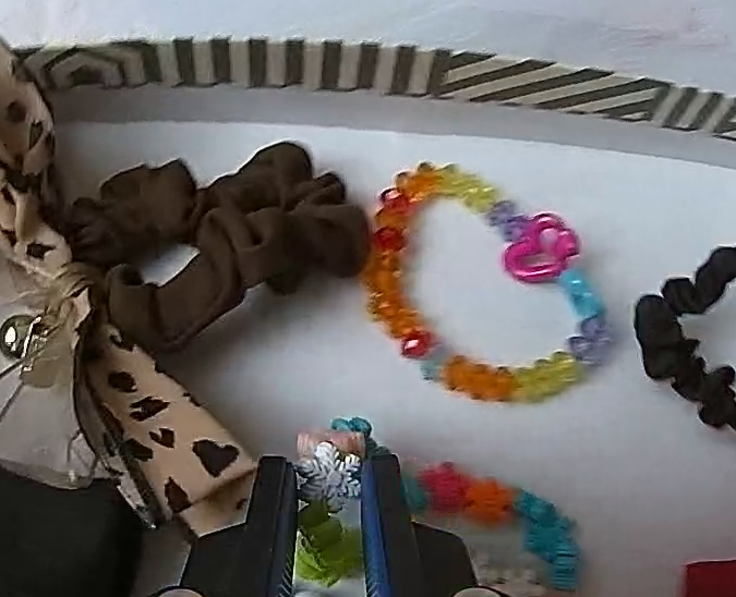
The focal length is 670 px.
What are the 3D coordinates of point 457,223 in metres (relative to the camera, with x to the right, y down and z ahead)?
(0.026, -0.022, 0.195)

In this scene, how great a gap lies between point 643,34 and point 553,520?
17.0 cm

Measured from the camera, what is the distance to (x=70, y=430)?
140 millimetres

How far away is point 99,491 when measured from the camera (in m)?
0.127

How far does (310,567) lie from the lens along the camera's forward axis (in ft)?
0.477

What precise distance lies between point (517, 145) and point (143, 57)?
0.117m

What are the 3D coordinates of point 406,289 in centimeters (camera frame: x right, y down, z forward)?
(1.1, -0.3, 18.5)

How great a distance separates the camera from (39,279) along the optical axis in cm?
15.5

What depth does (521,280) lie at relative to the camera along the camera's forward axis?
0.189 metres

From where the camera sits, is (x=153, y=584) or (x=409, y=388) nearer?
(x=153, y=584)

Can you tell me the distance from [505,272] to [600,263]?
1.27 inches

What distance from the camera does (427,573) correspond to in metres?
0.091

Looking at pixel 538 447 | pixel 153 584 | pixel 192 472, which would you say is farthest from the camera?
pixel 538 447

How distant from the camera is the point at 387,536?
0.098m

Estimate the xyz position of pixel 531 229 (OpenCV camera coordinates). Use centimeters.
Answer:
(4.6, -1.9, 18.3)

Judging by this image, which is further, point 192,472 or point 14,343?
point 14,343

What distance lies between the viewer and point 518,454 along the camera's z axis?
0.564 feet

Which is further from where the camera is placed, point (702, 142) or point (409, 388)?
point (702, 142)

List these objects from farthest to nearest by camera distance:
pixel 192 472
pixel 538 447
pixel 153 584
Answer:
pixel 538 447
pixel 153 584
pixel 192 472

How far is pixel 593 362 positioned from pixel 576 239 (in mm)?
36

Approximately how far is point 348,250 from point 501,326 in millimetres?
48

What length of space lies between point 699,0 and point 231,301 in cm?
21.0

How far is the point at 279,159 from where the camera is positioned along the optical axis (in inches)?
6.95
